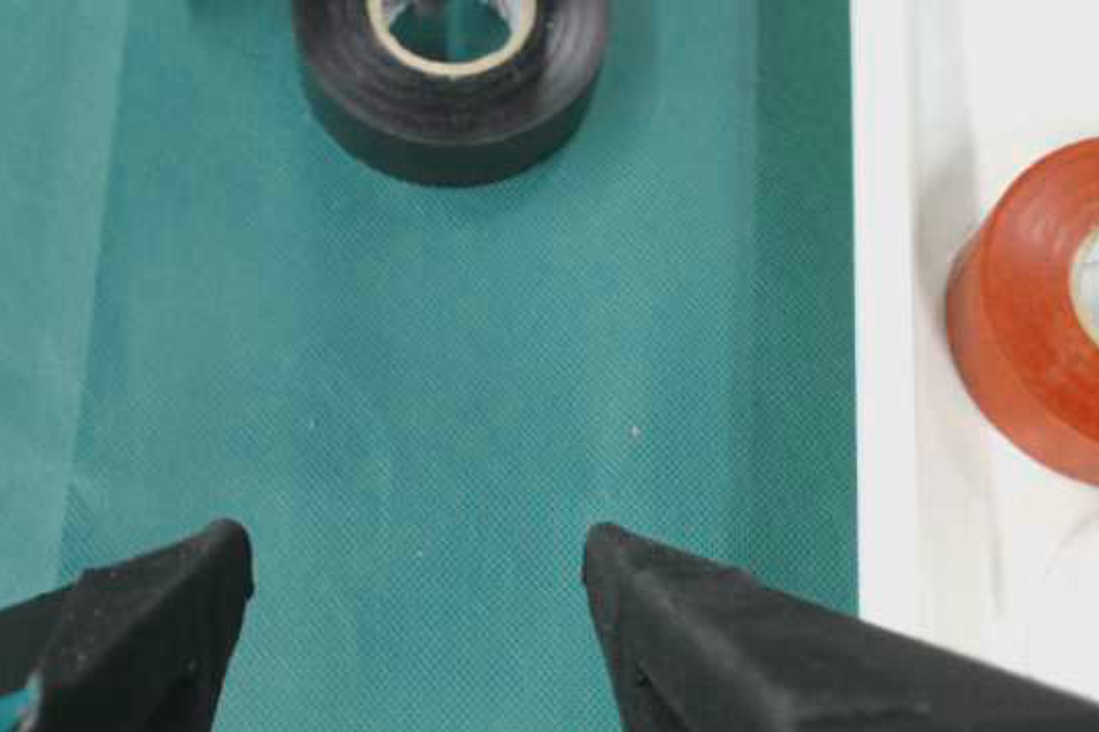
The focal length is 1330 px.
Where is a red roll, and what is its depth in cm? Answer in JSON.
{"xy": [1040, 308], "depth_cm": 26.9}
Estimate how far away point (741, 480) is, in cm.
28.2
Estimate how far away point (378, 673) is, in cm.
26.9
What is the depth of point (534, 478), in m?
0.28
